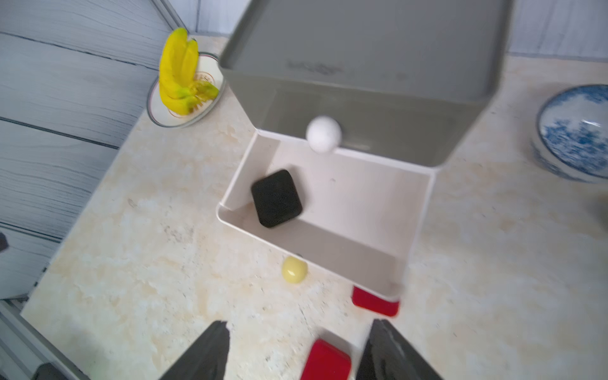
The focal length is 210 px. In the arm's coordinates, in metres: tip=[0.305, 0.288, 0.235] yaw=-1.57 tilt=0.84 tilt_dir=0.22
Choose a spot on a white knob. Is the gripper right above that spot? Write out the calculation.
White knob: at (324, 133)
Where the gripper would land: (338, 299)
Error right in the image ≈ 0.008 m, after correcting for the viewing angle (in raw pixels, the point is left of the landing spot)
Error up in the image ≈ 0.122 m
Image right, in the arm's axes = (cos(yaw), sin(yaw)) = (cos(-1.57), sin(-1.57)) = (0.001, -1.000)
Image up, in the arm's axes = (-sin(yaw), cos(yaw)) = (1.000, 0.001)
Move = error right · image right + error up · image up = 0.008 · (0.001, -1.000) + 0.122 · (1.000, 0.001) = (0.122, -0.008) m
New position = tip + move = (0.305, 0.288) + (0.122, -0.008) = (0.427, 0.280) m
Distance to move = √(0.122² + (-0.008)²) = 0.122 m
Lined up (within 0.02 m)? 0.122 ≥ 0.02, so no
